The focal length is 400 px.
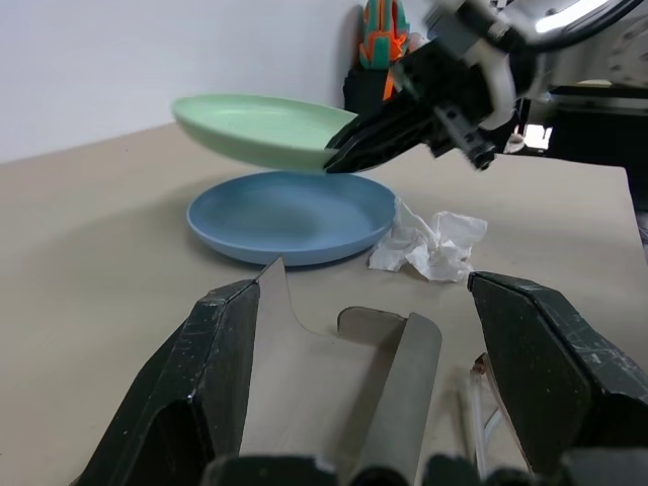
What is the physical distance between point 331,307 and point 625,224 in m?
0.326

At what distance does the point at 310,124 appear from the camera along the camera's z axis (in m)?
0.426

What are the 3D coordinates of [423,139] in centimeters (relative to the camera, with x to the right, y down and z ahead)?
(6.6, -7.0, 26.6)

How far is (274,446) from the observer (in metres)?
0.168

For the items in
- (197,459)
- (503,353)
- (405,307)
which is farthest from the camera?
(405,307)

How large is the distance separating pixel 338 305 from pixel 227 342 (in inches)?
7.23

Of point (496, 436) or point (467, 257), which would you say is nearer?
point (496, 436)

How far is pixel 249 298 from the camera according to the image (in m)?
0.090

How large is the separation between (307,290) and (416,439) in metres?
0.131

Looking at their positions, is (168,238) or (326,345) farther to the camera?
(168,238)

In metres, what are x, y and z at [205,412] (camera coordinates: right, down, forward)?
(-0.018, 0.025, 0.060)

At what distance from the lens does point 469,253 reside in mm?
307

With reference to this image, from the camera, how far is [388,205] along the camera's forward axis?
355 millimetres

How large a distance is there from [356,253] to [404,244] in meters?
0.037

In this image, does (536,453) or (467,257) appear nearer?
(536,453)

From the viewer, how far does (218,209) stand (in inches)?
14.51

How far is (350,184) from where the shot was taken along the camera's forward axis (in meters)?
0.413

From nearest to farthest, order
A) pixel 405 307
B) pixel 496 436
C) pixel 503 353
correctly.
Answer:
pixel 503 353 → pixel 496 436 → pixel 405 307

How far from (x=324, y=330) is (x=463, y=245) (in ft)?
0.478

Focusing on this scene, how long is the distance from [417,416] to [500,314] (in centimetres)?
8.8

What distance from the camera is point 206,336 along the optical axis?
0.068 meters

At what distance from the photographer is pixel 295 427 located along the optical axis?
0.177 m

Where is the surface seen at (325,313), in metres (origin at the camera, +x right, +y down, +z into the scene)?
(0.001, 0.042, 0.245)
